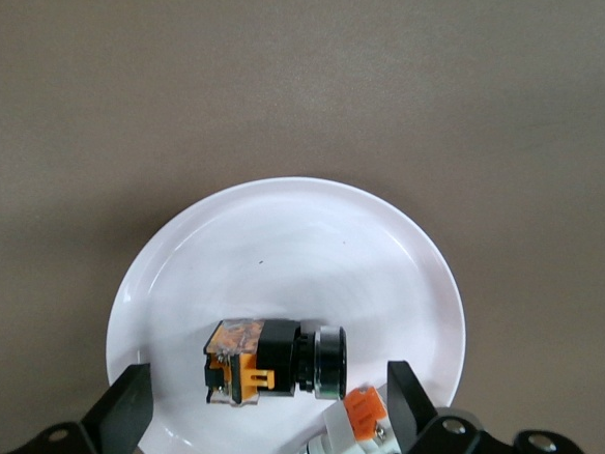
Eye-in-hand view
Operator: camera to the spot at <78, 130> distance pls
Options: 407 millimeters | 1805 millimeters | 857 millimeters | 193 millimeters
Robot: 193 millimeters
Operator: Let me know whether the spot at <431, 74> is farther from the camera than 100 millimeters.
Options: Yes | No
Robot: Yes
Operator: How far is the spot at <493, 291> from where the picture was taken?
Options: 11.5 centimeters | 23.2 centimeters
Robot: 23.2 centimeters
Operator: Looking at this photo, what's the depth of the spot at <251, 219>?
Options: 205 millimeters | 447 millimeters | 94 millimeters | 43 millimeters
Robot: 205 millimeters
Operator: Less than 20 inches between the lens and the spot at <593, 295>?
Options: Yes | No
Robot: Yes
